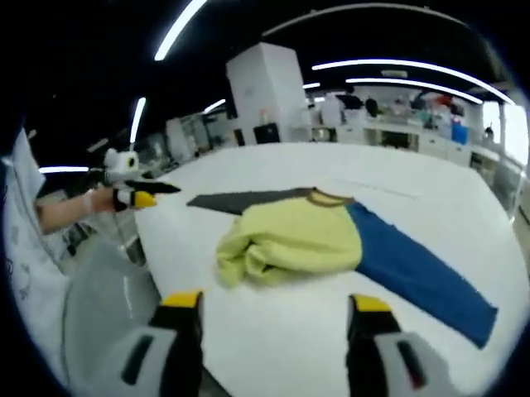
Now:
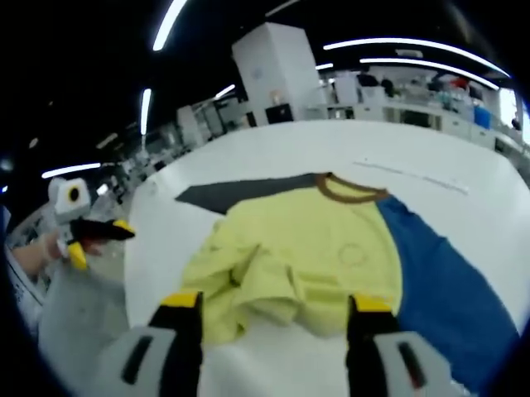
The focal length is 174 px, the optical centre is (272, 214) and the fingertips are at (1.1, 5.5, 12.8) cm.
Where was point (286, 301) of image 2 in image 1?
[283, 265]
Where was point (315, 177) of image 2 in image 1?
[304, 190]
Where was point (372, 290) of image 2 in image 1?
[341, 255]
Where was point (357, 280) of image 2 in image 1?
[331, 250]
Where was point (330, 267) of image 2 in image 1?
[315, 244]
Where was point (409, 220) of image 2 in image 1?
[368, 216]
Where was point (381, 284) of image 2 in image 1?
[347, 251]
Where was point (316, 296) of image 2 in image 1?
[306, 260]
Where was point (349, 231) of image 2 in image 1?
[326, 223]
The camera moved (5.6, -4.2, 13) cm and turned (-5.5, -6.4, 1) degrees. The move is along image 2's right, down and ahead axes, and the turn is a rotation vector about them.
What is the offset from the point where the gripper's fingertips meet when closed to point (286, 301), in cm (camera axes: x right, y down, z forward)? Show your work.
In image 1: (283, 265)
Lens distortion: too large to triangulate
Depth: about 13.6 cm
Right of the camera: about 1.2 cm
Down from the camera: about 7.4 cm
From the fingertips = (right, down, depth) - fingertips = (1.2, 7.4, 13.6) - (1.1, 5.5, 12.8) = (0.1, 1.9, 0.8) cm
Would closing now pinch that exact spot? no
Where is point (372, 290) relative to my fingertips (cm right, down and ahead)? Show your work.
In image 1: (341, 255)
Lens distortion: too large to triangulate
Depth: about 13.8 cm
Right of the camera: about 9.7 cm
Down from the camera: about 7.4 cm
From the fingertips = (right, down, depth) - fingertips = (9.7, 7.4, 13.8) - (1.1, 5.5, 12.8) = (8.6, 1.9, 1.0) cm
Would closing now pinch that exact spot? no
